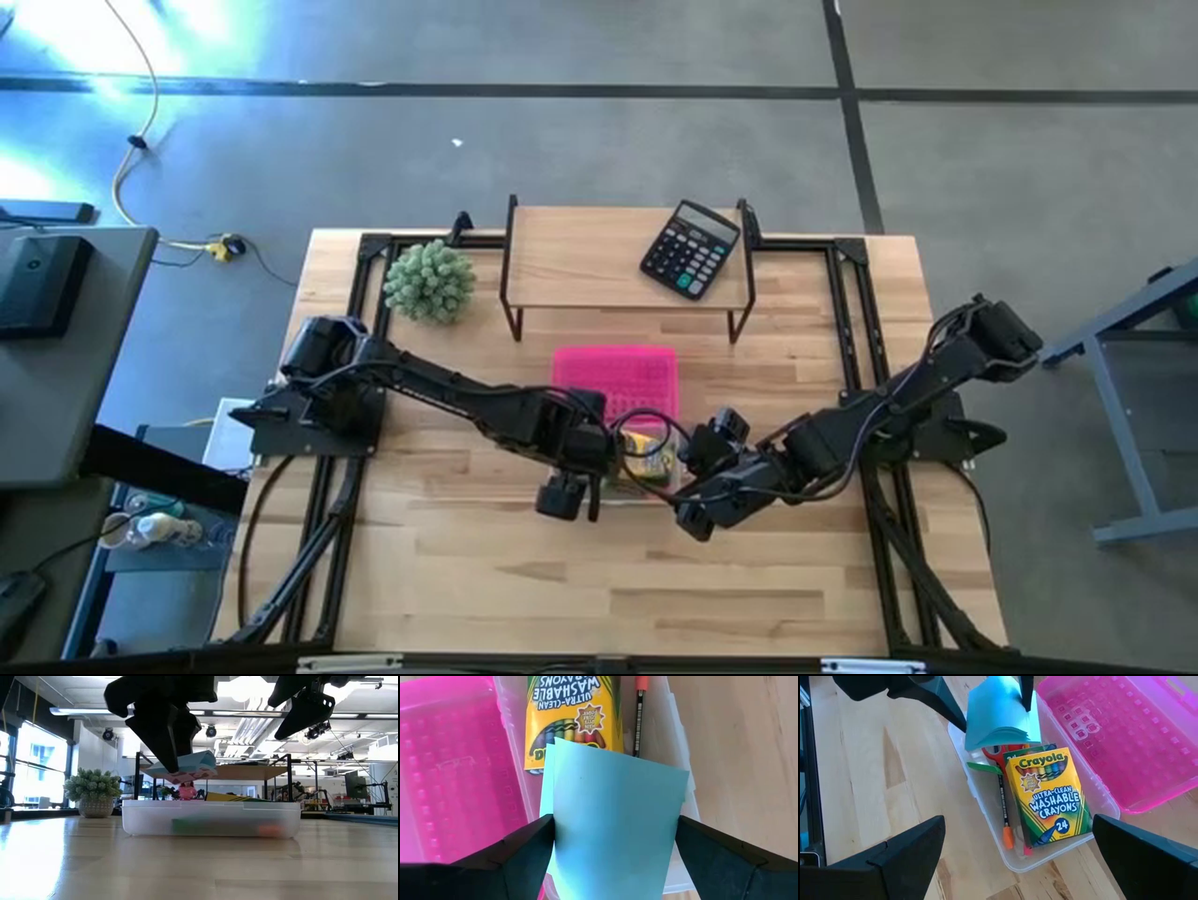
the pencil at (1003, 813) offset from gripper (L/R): left 9 mm
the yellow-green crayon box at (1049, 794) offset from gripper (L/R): right 40 mm
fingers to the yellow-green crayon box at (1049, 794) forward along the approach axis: 102 mm
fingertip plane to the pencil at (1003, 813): 133 mm
